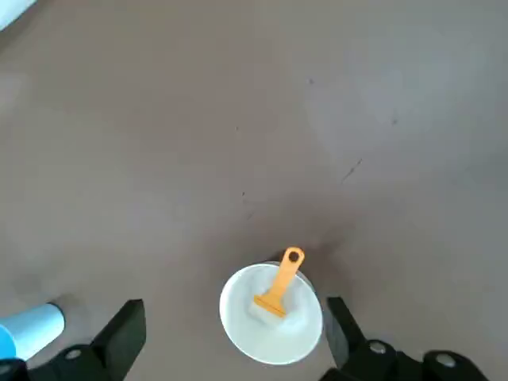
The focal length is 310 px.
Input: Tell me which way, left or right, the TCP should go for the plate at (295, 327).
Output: right
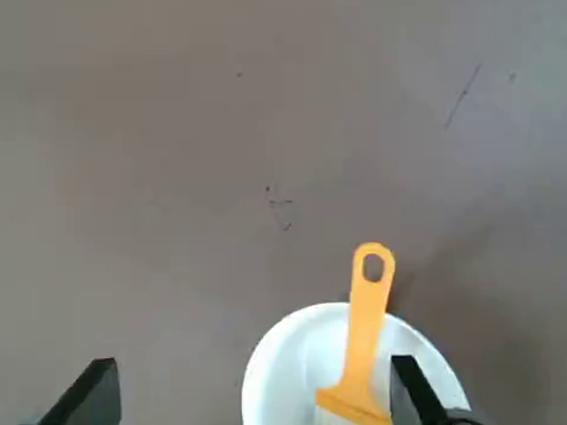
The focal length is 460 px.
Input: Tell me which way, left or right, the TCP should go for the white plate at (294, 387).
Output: right
